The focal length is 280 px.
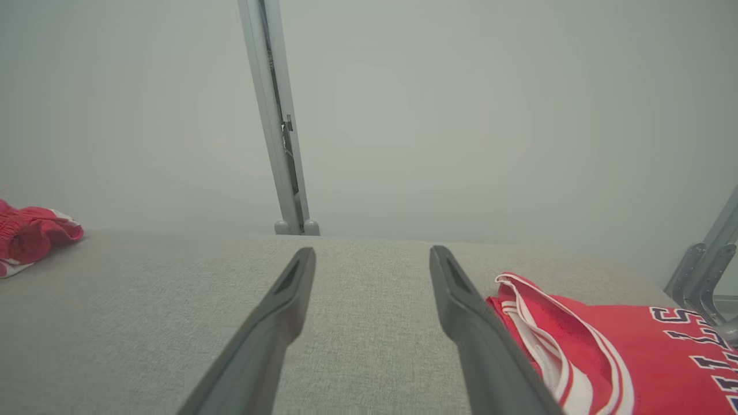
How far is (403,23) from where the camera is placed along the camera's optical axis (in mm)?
521

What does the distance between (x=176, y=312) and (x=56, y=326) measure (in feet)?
0.400

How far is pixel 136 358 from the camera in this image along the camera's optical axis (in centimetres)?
23.9

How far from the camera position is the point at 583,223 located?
64.0 centimetres

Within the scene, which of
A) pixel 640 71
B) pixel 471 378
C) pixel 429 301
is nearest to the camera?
pixel 471 378

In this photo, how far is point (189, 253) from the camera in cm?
39.9

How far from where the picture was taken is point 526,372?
0.061 meters

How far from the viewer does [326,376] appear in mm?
222

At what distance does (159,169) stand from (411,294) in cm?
74.0

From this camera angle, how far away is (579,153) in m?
0.574

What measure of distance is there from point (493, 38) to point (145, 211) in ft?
3.134

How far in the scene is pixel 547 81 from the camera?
1.724 ft

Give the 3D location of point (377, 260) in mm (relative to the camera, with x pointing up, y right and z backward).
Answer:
(-68, 14, -372)

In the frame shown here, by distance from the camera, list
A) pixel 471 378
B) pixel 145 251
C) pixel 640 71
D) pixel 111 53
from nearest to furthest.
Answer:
pixel 471 378
pixel 145 251
pixel 640 71
pixel 111 53

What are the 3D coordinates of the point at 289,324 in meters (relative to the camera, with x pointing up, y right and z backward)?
(-0.032, -0.021, -0.078)

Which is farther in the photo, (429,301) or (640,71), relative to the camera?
(640,71)

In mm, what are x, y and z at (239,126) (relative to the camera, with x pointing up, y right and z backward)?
(184, -290, -648)

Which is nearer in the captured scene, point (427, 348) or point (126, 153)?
point (427, 348)

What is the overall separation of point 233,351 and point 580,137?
2.278ft

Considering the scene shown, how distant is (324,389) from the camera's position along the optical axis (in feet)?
0.699

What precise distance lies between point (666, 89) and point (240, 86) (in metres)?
0.825

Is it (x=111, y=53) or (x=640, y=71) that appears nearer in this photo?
(x=640, y=71)

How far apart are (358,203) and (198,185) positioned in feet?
1.367
